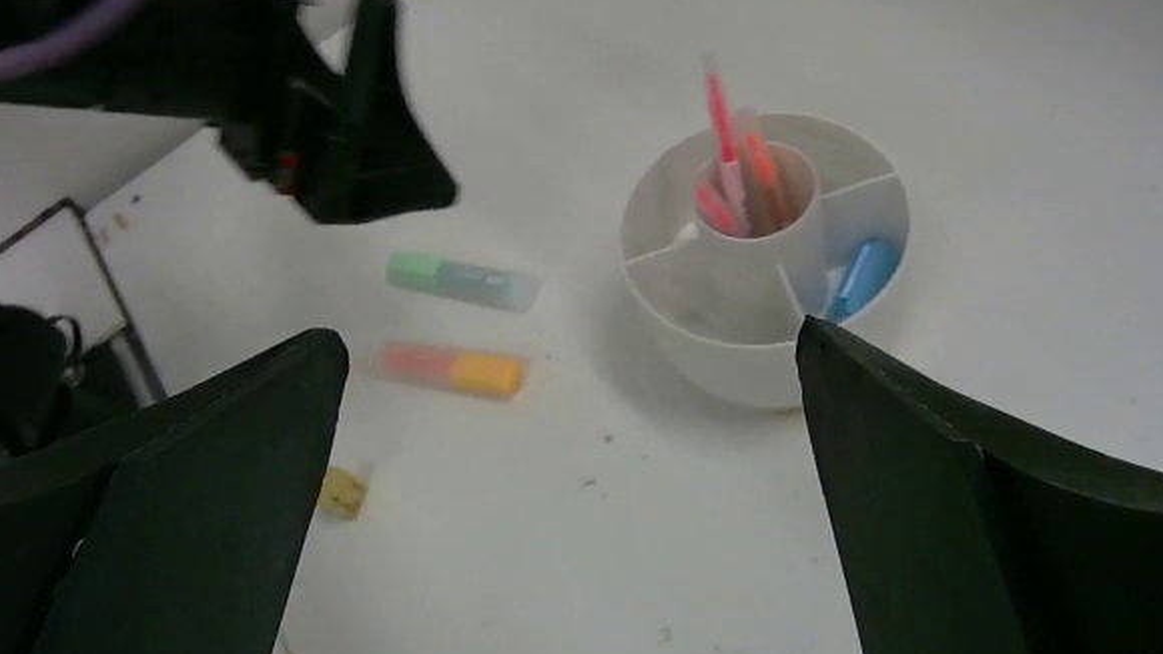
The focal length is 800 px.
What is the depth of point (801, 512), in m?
0.403
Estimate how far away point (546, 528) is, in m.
0.433
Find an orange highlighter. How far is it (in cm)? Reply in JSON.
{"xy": [448, 368], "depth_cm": 49.6}
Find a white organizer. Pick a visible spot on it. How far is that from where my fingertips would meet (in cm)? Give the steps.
Where the fingertips would meet: pixel (569, 341), depth ≈ 14.9 cm
White organizer: pixel (724, 301), depth ≈ 41.0 cm
Ahead = object depth - fingertip depth = 41.0 - 14.9 = 26.1 cm
Right of the fingertips ≈ 7.1 cm
Down from the fingertips ≈ 1.3 cm
Distance = √(ahead² + right² + down²) = √(26.1² + 7.1² + 1.3²) = 27.1 cm
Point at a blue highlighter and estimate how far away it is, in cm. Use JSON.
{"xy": [877, 257], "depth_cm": 40.9}
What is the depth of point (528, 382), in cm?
49.1
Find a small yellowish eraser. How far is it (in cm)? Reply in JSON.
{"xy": [341, 494], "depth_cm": 45.5}
